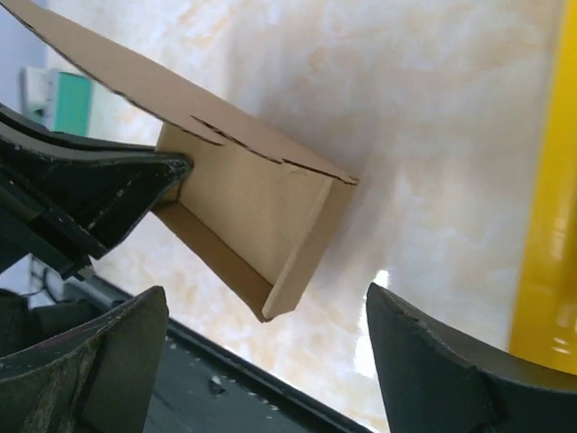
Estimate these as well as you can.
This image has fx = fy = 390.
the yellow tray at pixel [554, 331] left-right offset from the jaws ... Right: 11.4 cm
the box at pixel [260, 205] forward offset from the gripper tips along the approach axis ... 8.6 cm
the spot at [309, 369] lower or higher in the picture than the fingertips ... Lower
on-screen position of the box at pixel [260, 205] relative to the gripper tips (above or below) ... Above
